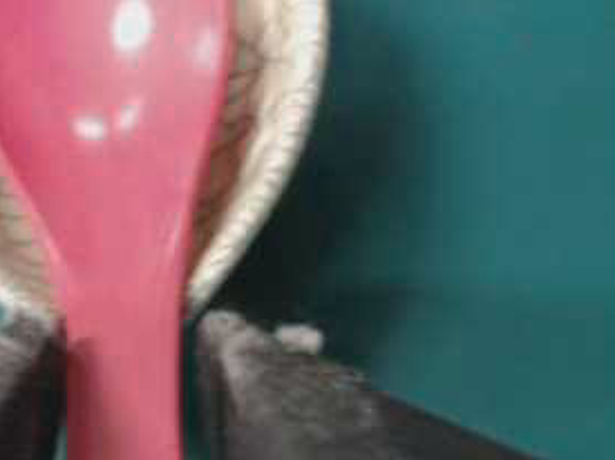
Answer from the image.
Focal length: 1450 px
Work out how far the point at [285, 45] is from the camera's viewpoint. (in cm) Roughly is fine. 20
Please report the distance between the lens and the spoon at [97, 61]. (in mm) 194
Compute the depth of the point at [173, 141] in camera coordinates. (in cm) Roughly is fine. 19
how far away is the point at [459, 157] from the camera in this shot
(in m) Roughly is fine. 0.22
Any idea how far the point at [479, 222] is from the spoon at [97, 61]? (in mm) 59
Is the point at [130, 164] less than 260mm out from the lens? Yes
